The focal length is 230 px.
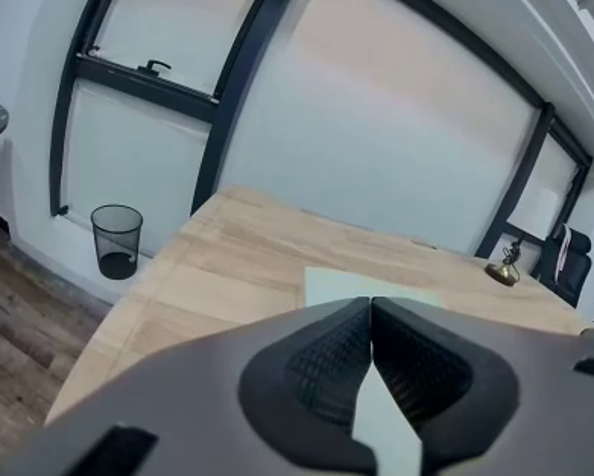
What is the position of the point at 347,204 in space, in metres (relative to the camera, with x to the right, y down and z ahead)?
(0.227, -0.151, 1.037)

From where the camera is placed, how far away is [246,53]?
69.2 centimetres

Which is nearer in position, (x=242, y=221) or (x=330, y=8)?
(x=242, y=221)

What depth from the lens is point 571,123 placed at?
2.174 ft

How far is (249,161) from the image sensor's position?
3.143 ft

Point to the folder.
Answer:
[339, 288]

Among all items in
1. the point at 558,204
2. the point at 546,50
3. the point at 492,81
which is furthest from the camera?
the point at 558,204

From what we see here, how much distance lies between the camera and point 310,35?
70.8 centimetres

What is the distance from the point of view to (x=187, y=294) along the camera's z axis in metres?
0.285

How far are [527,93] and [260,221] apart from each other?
5.014 feet

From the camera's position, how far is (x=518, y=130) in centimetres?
80.8

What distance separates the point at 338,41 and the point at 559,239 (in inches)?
76.43

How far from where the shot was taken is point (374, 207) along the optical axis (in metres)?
1.042

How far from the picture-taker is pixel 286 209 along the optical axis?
620mm

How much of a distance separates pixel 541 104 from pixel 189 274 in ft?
5.856

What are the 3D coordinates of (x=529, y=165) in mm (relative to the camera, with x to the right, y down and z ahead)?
(1334, -376, 843)

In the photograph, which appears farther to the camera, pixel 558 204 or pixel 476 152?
pixel 558 204

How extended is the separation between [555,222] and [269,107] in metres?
2.215
